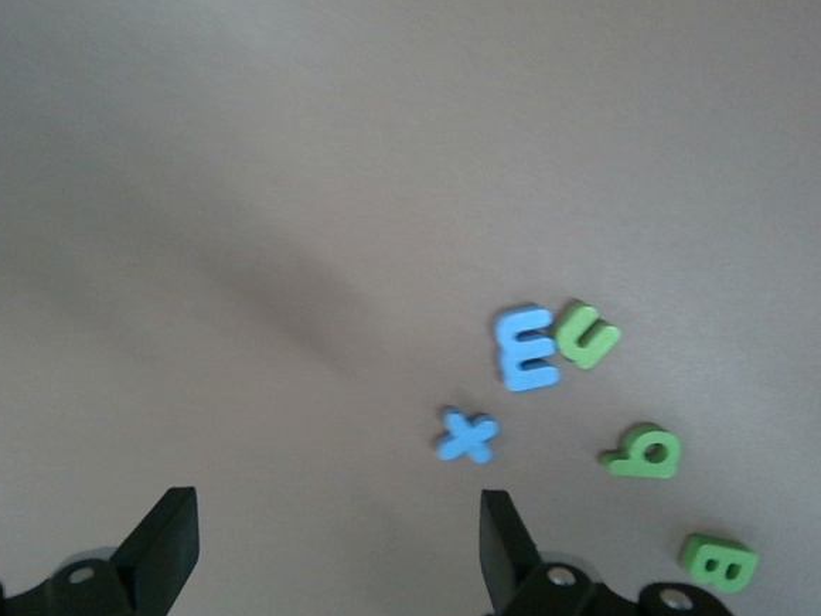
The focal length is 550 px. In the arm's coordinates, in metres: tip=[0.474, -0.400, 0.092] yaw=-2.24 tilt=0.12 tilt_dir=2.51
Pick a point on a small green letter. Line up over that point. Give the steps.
Small green letter: at (649, 455)
Spot straight below the gripper: (349, 406)
Gap right in the picture ≈ 0.144 m
Gap up in the picture ≈ -0.026 m
Picture right, in the arm's axes = (cos(yaw), sin(yaw)) = (cos(-2.24), sin(-2.24)) = (-0.620, -0.784)
Picture up, in the arm's axes = (-sin(yaw), cos(yaw)) = (0.784, -0.620)
Move = gap right × picture right + gap up × picture up = 0.144 × (-0.620, -0.784) + (-0.026) × (0.784, -0.620) = (-0.110, -0.097) m
Goal = tip + move = (0.474, -0.400) + (-0.110, -0.097) = (0.364, -0.497) m
Length of the move = √((-0.110)² + (-0.097)²) = 0.147 m
Lined up before moving (within 0.02 m)? 0.147 ≥ 0.02, so no
